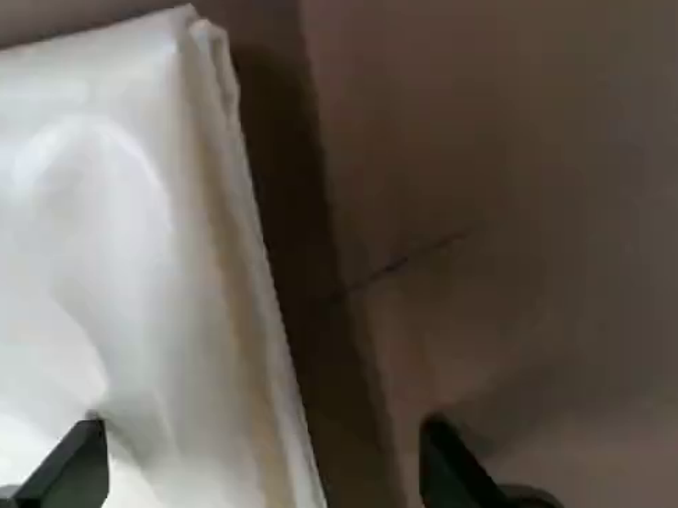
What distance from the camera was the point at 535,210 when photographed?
0.115 metres

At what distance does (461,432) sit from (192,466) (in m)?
0.069

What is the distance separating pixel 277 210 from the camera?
120 mm

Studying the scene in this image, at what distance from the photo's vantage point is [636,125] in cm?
10.6

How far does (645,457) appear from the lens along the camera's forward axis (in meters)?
0.140

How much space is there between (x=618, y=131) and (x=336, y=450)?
0.340 ft

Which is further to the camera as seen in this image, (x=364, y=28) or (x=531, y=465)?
(x=531, y=465)

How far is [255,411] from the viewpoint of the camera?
12.6 cm

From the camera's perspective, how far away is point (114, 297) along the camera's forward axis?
12.1 centimetres

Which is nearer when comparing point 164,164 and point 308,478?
point 164,164

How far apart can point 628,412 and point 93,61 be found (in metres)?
0.143

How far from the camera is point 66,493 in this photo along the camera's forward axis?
113 mm

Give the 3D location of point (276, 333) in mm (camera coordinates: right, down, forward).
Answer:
(-15, 18, 125)

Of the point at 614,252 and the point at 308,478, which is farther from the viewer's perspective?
the point at 308,478

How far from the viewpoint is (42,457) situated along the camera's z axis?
0.147 metres

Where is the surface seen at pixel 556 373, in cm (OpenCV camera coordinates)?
(5.1, 2.8, 13.2)

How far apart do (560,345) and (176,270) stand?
89mm

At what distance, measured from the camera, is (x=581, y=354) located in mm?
129

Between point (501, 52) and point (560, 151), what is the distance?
2.3 centimetres

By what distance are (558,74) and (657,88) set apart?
0.018 m

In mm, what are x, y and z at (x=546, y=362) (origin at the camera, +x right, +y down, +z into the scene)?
(48, 25, 130)
